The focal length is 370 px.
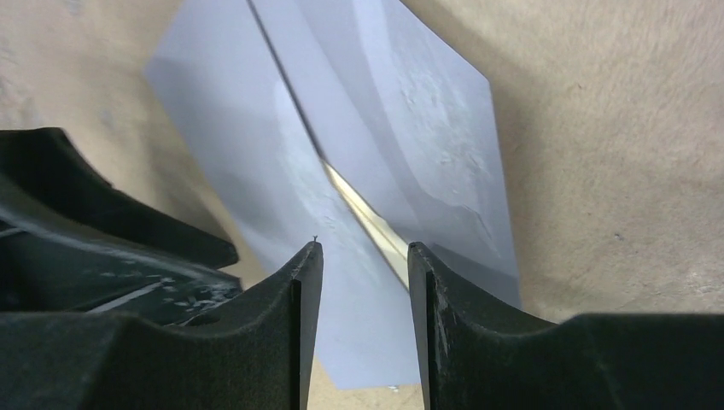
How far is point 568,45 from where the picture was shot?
0.362 ft

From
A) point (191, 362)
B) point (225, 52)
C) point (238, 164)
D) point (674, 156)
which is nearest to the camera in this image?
point (191, 362)

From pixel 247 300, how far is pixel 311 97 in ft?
0.322

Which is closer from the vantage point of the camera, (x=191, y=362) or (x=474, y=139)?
(x=191, y=362)

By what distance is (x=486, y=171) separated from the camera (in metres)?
0.133

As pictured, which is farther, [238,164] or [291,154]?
[238,164]

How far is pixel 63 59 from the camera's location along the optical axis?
0.250m

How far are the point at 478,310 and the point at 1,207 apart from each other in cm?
15.3

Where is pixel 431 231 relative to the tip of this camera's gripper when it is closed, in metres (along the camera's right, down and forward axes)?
(0.028, -0.017, 0.006)

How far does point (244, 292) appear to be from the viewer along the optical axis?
10.0 cm

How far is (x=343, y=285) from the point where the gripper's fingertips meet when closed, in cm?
4.7

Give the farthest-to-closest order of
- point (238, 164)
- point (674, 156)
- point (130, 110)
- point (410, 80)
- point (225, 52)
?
1. point (130, 110)
2. point (238, 164)
3. point (225, 52)
4. point (410, 80)
5. point (674, 156)

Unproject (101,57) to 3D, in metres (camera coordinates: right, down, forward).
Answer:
(-0.167, -0.095, 0.228)

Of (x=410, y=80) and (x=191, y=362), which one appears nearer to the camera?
(x=191, y=362)

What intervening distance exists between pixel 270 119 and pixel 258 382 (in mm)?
138

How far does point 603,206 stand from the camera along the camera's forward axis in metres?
0.121

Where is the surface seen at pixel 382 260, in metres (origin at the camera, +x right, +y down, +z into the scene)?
(0.006, 0.023, 0.173)

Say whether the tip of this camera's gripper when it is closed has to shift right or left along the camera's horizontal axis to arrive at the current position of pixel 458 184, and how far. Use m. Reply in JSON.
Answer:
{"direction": "right", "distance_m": 0.036}

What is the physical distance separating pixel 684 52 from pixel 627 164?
0.032 m

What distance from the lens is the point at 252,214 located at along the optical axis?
0.209 meters

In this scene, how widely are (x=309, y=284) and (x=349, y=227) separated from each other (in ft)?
0.195

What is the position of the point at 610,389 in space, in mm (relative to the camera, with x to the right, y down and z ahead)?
(21, 15, 31)

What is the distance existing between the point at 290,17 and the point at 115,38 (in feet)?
0.434

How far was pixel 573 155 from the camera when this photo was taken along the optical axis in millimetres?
120

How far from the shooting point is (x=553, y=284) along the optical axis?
139 mm

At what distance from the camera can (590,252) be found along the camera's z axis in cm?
12.8

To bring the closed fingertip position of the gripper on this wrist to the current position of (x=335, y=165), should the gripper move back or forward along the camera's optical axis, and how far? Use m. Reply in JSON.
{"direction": "forward", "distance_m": 0.018}
